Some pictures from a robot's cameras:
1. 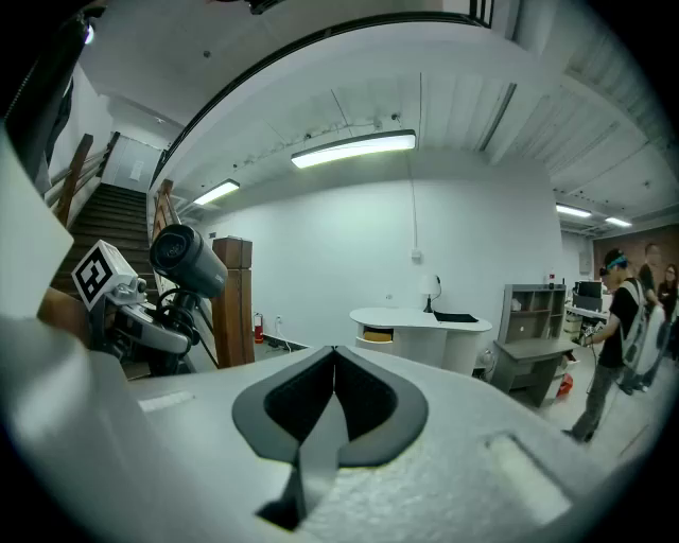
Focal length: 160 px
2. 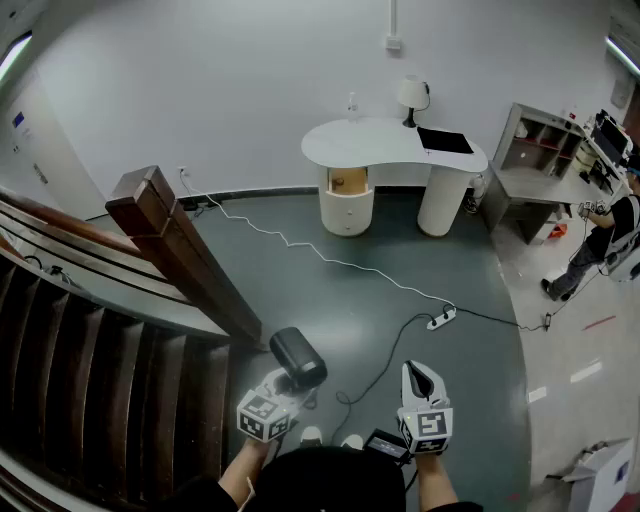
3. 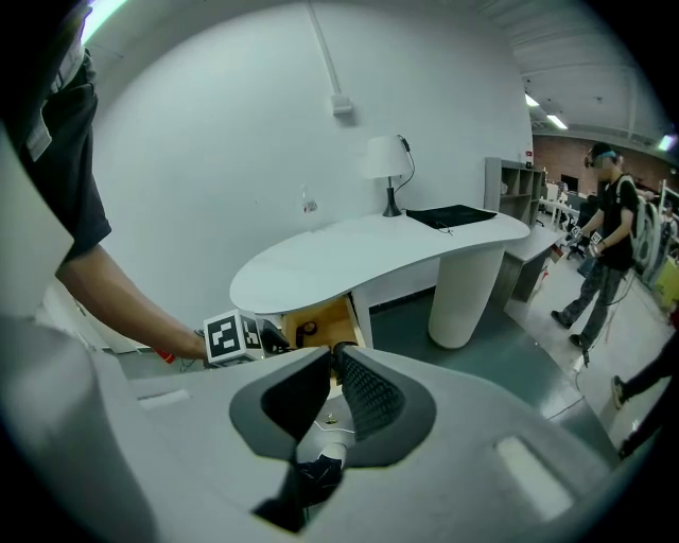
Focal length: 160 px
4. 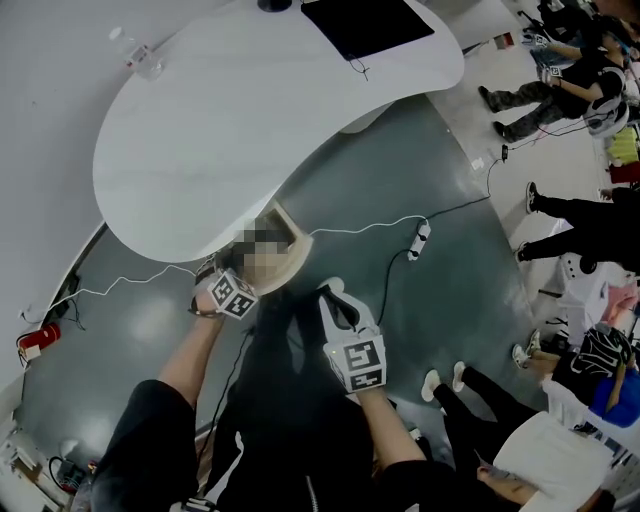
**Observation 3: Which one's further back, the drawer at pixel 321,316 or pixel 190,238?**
Pixel 190,238

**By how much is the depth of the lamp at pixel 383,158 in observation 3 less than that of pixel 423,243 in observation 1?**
0.99 metres

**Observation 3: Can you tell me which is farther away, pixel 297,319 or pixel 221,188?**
Pixel 221,188

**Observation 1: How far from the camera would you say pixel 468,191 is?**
1.39 metres

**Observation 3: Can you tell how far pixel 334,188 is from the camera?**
0.77 metres

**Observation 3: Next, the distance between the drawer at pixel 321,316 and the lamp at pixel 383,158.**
0.68 metres

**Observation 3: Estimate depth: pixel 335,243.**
0.60 metres

